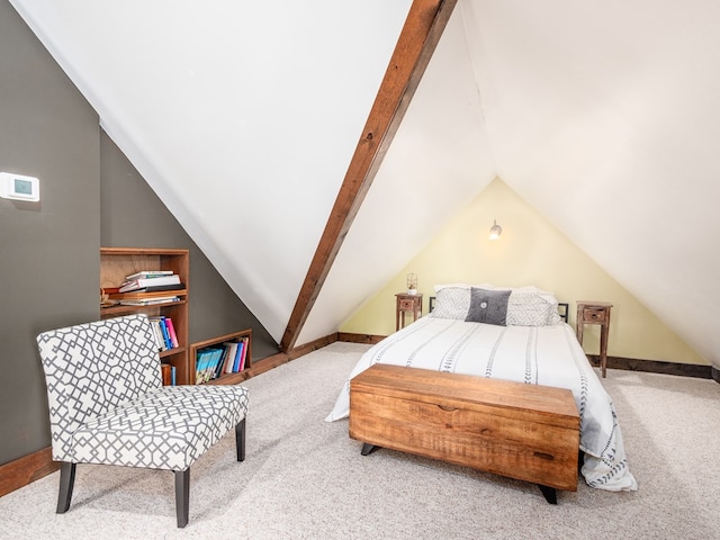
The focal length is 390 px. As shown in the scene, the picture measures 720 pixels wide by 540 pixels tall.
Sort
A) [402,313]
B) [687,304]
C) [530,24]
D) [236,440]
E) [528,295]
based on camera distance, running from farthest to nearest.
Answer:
[402,313]
[528,295]
[687,304]
[236,440]
[530,24]

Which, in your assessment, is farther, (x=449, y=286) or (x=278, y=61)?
(x=449, y=286)

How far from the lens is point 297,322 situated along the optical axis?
365 centimetres

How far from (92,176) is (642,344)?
4853mm

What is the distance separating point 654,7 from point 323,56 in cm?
126

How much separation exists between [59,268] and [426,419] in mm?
2035

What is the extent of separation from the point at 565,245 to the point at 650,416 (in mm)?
1966

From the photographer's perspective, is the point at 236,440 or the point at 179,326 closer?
the point at 236,440

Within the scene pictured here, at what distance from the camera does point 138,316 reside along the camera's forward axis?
211 centimetres

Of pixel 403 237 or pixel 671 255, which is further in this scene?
pixel 403 237

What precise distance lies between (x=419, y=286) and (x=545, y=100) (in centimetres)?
297

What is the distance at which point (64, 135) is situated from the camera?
2043 millimetres

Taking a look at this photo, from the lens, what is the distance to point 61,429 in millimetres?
1615

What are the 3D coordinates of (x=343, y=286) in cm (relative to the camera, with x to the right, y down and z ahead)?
(-16, 16, 379)

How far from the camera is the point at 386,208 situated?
3084mm

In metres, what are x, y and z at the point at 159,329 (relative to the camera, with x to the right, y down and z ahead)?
(-1.41, 0.41, 2.75)

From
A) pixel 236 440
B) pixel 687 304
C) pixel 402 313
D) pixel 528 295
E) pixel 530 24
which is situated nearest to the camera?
pixel 530 24

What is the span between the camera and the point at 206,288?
3.17 meters

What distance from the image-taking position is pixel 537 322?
11.8ft

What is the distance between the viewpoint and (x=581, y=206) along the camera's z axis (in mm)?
3029

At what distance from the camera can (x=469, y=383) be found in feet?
6.95

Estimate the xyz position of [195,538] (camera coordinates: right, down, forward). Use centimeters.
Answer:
(-64, 104, 153)

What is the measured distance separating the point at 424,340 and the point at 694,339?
8.21 ft
